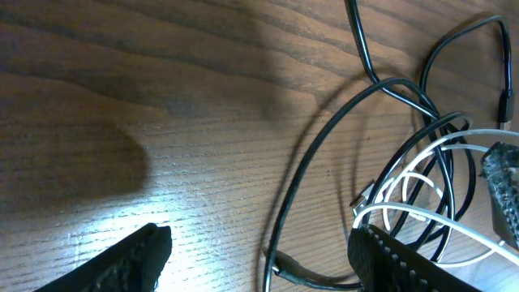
Operator: What do the fingertips have to move, sideways, up/down and forward/back, to reach the small plug at 507,96?
Robot: right by 247mm; up by 2mm; forward by 187mm
